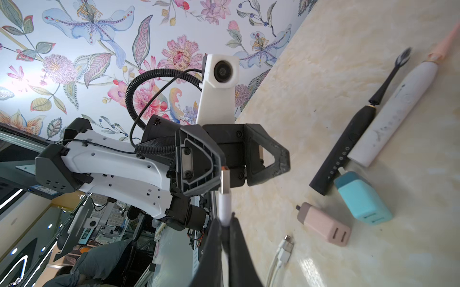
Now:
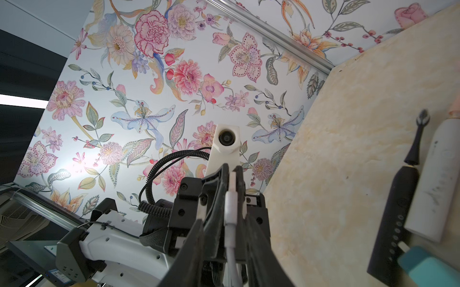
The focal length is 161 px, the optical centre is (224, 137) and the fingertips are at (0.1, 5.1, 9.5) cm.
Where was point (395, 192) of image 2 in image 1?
[350, 128]
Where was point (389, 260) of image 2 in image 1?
[327, 178]
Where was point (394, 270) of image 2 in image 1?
[328, 185]
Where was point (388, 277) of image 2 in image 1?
[323, 189]
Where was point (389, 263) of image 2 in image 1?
[327, 180]
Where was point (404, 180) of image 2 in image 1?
[362, 118]
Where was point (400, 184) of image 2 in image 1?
[357, 122]
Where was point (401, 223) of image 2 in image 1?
[346, 152]
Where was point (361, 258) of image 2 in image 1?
[308, 175]
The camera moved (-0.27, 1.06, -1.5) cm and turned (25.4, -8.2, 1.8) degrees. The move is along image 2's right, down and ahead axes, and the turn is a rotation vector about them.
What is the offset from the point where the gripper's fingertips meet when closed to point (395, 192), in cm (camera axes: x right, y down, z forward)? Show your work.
Match in image 1: (350, 128)
Lens distortion: small
With the camera's turn undone = (350, 128) rotated by (-25.4, 8.2, -1.8) degrees = (406, 202)
Parallax in x = 406 - 395 = 11 px
Pixels from centre = 406 - 224 = 182 px
Depth = (focal length * move right - pixels from centre * move ahead) / parallax = (161 * (-0.27) - 182 * (-1.5)) / 11 = (-43.47 - (-273)) / 11 = 229.53 / 11 = 20.9 cm
Right of the camera: about 22.2 cm
Down from the camera: about 6.7 cm
Offset = (right, down, depth) - fingertips = (22.2, 6.7, 20.9) - (0.1, 5.1, 9.5) = (22.1, 1.6, 11.4) cm
Between the fingers? no
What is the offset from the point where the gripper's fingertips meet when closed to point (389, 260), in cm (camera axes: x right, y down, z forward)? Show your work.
Match in image 1: (327, 178)
Lens distortion: small, but non-square pixels can throw off triangulation
Estimated depth: about 17.7 cm
Right of the camera: about 18.1 cm
Down from the camera: about 12.6 cm
Offset = (right, down, depth) - fingertips = (18.1, 12.6, 17.7) - (0.1, 5.1, 9.5) = (18.0, 7.5, 8.2) cm
Between the fingers? no
